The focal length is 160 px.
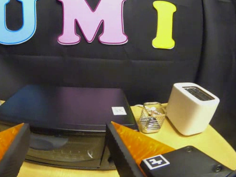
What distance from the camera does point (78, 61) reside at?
29.19 inches

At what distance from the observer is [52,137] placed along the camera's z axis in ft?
0.910

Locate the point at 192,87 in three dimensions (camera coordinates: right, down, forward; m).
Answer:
(0.326, 0.010, 0.620)

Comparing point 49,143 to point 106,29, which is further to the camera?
point 106,29

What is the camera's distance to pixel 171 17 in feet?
2.634

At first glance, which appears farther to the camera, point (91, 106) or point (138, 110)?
point (138, 110)

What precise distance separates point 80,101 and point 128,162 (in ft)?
1.046

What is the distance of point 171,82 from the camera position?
0.950 metres

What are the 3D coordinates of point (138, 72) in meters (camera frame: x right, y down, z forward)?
(0.116, -0.098, 0.853)

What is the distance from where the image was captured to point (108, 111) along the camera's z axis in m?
0.356

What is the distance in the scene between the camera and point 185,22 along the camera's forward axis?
0.844 metres

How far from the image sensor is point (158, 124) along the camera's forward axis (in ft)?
1.837

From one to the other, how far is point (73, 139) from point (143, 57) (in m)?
0.661

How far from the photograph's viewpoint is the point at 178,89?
0.591 m

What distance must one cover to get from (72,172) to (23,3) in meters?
0.842

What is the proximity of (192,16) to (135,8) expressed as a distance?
433 mm

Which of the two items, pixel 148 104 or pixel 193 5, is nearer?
pixel 148 104
